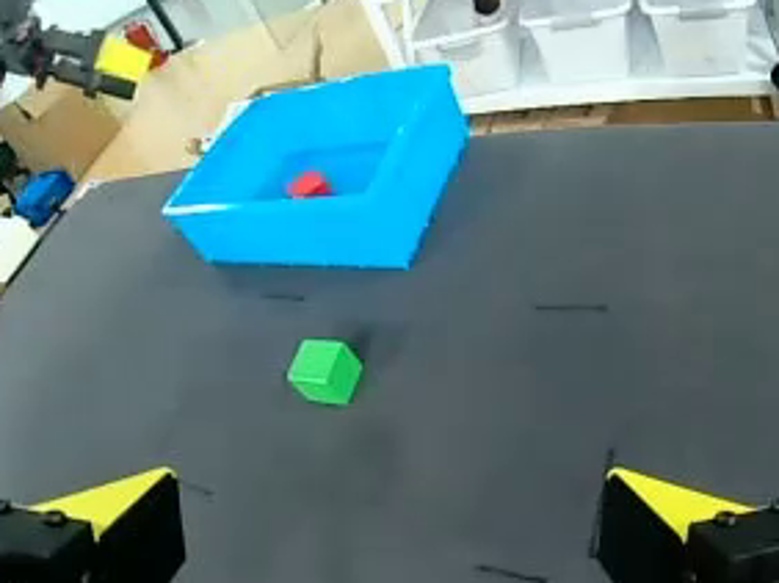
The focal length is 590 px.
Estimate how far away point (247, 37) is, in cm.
345.2
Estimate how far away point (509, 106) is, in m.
1.65
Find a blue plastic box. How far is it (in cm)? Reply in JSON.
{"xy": [230, 216], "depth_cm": 44.3}
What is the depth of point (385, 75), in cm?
48.3
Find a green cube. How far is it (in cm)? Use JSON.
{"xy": [327, 368], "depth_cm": 34.5}
